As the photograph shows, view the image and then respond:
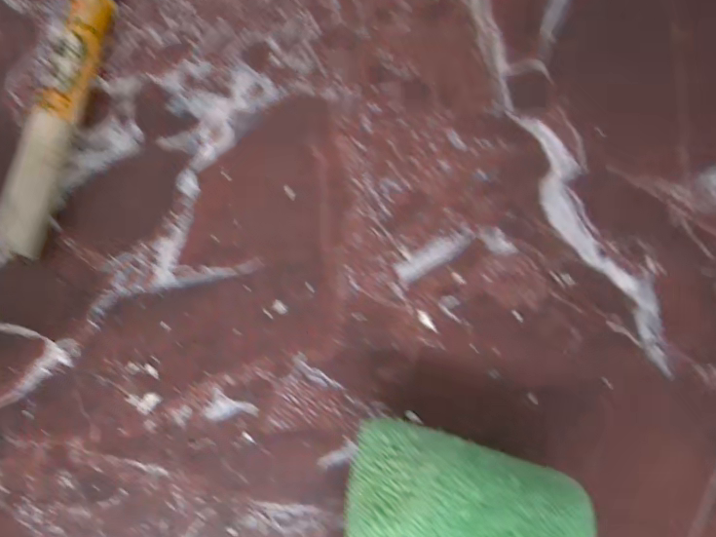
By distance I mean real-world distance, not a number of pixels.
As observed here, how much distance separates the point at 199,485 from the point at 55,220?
14.7 centimetres

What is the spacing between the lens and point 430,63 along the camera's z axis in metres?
0.33

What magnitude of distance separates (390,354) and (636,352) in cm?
9.8

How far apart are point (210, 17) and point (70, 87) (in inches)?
3.05

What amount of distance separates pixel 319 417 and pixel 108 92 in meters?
0.19

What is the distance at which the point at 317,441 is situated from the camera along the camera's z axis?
0.31 meters

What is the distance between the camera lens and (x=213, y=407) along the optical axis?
307mm

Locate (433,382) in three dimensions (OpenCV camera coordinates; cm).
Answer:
(2.9, 4.8, 30.9)

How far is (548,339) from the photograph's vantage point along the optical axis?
0.31m

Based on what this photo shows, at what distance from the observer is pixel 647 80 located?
0.32 metres

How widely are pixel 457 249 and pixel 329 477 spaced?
11.1 cm

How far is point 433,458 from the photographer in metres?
0.26

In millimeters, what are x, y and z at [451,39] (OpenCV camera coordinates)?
(36, -95, 326)

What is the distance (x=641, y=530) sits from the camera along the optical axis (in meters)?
0.30

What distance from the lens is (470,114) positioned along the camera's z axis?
12.67 inches

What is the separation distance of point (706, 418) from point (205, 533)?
8.49 inches

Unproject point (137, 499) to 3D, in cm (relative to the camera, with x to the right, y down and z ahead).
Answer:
(-10.9, 10.6, 30.2)

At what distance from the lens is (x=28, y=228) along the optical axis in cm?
29.7
